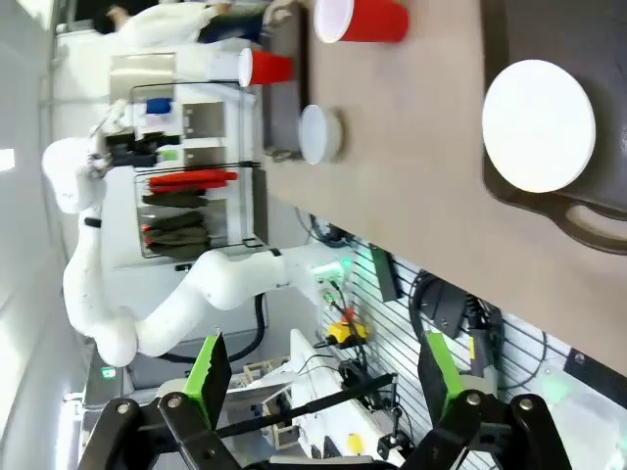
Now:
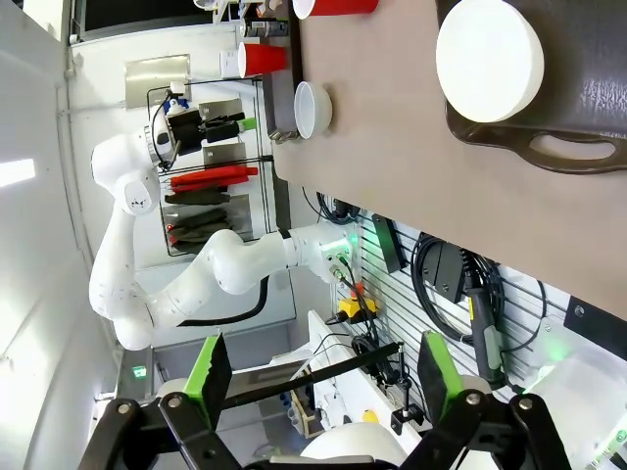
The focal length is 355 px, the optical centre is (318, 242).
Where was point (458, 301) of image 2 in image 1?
[457, 337]
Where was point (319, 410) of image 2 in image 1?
[297, 428]
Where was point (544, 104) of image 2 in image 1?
[585, 175]
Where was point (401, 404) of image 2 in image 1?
[388, 431]
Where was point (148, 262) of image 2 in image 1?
[121, 263]
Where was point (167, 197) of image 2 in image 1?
[144, 197]
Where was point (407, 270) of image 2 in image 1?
[403, 301]
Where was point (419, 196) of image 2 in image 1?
[437, 241]
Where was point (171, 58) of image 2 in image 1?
[158, 55]
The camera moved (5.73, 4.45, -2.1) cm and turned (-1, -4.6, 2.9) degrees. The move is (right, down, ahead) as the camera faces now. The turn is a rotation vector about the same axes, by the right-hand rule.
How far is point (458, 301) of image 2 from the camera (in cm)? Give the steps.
In image 1: (457, 337)
Lens distortion: too large to triangulate
Depth: about 62.8 cm
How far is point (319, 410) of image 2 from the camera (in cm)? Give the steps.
In image 1: (297, 428)
Lens distortion: too large to triangulate
Depth: about 141.0 cm
